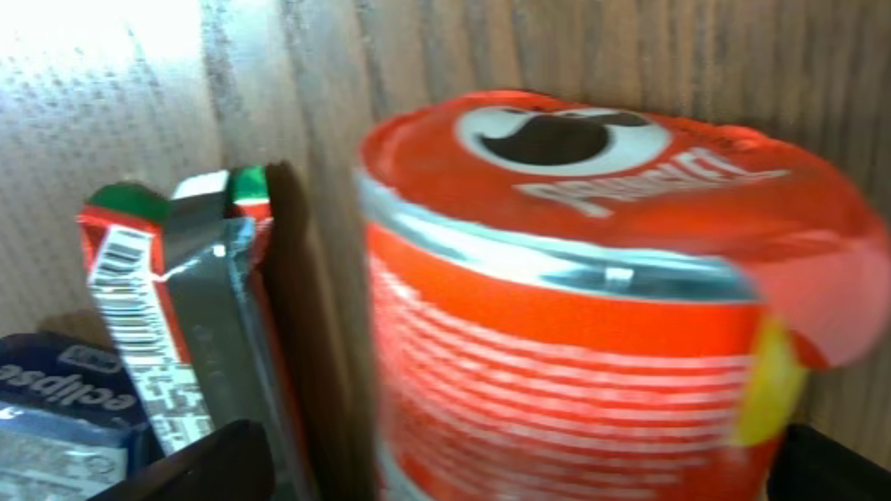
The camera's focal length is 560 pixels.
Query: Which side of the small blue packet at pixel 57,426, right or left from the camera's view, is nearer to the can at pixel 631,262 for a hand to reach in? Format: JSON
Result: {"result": "right"}
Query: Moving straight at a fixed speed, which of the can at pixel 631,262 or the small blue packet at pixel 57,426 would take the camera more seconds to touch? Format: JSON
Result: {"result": "the small blue packet"}
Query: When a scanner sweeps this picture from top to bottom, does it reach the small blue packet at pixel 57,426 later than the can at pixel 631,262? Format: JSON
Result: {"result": "yes"}
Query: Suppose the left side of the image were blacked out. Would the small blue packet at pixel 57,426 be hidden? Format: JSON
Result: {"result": "yes"}
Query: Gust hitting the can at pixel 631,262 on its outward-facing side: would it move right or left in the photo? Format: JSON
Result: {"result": "left"}
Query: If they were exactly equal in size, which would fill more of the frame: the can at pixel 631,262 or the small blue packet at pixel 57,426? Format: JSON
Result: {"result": "the can"}
